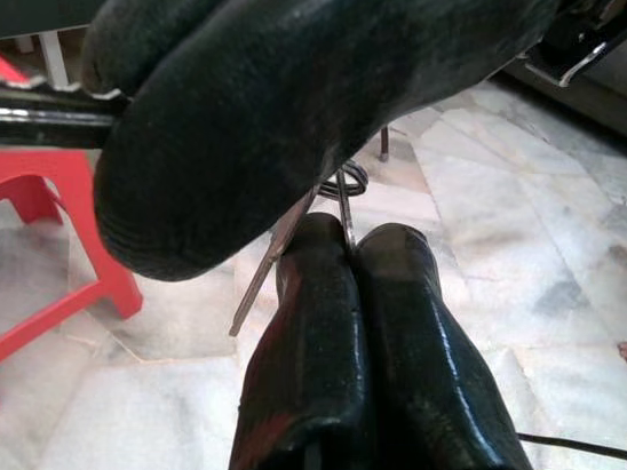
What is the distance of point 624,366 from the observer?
38.83 inches

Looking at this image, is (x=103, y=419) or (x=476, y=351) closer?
(x=476, y=351)

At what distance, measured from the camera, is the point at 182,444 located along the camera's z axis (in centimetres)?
73.0

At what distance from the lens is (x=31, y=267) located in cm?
88.7

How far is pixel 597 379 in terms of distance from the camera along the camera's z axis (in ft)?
3.116

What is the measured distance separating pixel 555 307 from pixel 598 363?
0.145 meters

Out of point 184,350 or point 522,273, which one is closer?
point 184,350

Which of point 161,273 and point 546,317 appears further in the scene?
point 546,317

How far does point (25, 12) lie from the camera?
969mm

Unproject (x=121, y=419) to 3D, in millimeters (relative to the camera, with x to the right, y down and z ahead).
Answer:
(-307, 295, 744)

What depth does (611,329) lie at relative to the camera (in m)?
1.051

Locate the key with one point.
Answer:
(29, 118)

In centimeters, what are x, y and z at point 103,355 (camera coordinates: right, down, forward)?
(-36.6, 21.0, 81.1)

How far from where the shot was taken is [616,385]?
3.110ft

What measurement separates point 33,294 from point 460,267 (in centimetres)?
89.7

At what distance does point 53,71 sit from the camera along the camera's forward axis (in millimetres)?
1134

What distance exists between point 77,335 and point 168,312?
159 millimetres

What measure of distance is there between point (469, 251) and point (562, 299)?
0.237 metres
